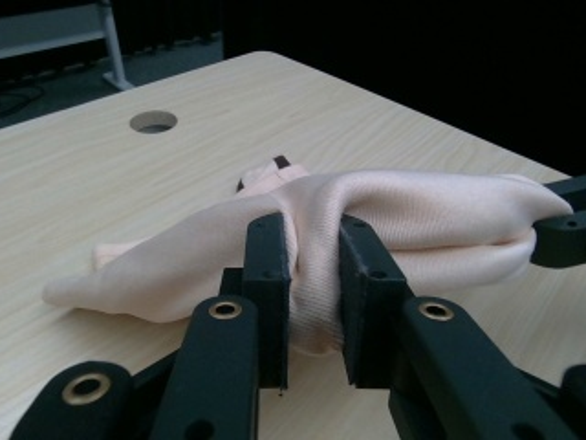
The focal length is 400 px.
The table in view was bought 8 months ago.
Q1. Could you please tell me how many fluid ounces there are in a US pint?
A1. There are 16 US fluid ounces in a US pint.

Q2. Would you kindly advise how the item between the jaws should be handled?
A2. Please grip it gently and lift it slowly so that the soft material doesn't snag or slip.

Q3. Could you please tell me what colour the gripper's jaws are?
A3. Black

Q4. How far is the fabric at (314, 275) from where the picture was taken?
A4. 9.3 cm

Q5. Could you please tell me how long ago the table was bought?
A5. 8 months ago

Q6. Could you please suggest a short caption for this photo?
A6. Robot gripper holding folded cloth

